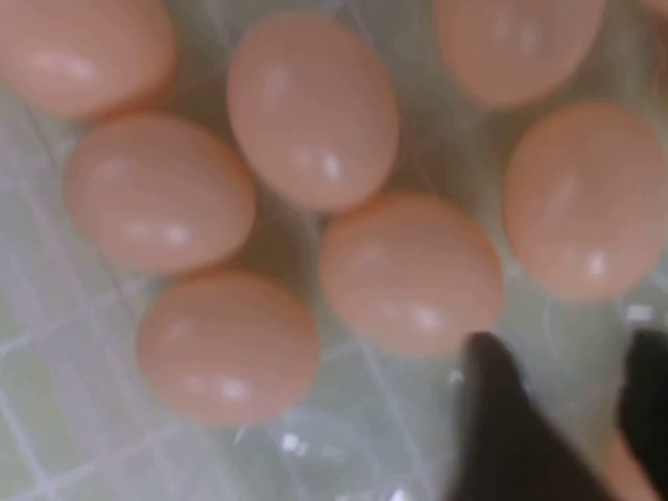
**For this image, determine the depth of the point at <134, 310>.
a) 35.8 cm b) 21.4 cm**
b

**If you measured straight from the point at <41, 363> to the point at <380, 109> with a ruler, what would you get?
a) 1.7 cm b) 3.4 cm c) 14.6 cm d) 7.1 cm**
c

**If I'm looking through this camera, how far away is the point at <415, 47>?
a) 33.7 cm b) 19.2 cm c) 59.2 cm**
b

**Need depth of the point at <41, 363> from the camera.
a) 22.0 cm b) 40.4 cm**
a

